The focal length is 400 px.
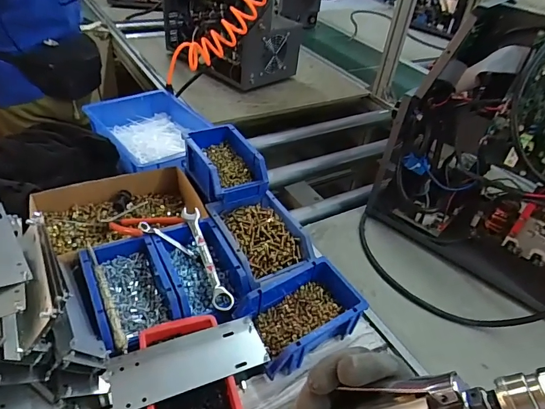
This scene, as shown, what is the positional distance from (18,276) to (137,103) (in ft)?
2.113

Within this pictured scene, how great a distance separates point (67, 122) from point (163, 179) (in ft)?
2.058

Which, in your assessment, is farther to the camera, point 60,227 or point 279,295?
point 60,227

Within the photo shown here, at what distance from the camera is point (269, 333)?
1.780 feet

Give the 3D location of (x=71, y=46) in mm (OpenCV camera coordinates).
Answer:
(-570, -446, 1146)

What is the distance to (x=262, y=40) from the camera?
1.217m

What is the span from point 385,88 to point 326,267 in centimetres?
95.3

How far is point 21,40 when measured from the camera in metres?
1.001

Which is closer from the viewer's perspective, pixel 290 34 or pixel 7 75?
pixel 7 75

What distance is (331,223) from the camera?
0.816 m

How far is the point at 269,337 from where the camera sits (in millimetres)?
538

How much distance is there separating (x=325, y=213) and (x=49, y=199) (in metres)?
0.546

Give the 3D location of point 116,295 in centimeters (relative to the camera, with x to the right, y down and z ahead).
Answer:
(-22.2, 13.0, 56.4)

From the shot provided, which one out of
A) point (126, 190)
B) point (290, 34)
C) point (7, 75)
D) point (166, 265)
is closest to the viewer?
point (166, 265)

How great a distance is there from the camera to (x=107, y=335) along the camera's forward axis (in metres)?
0.489

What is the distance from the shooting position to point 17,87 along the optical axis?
107.4 cm

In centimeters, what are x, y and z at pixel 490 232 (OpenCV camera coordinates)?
(43.0, 5.6, 78.5)

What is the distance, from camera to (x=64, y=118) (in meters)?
1.196

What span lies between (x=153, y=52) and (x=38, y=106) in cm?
65.7

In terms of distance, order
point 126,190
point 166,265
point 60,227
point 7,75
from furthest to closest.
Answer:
1. point 7,75
2. point 126,190
3. point 60,227
4. point 166,265

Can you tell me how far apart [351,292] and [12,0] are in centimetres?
101.3

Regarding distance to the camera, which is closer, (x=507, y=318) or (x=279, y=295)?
(x=279, y=295)

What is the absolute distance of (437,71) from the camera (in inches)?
25.72
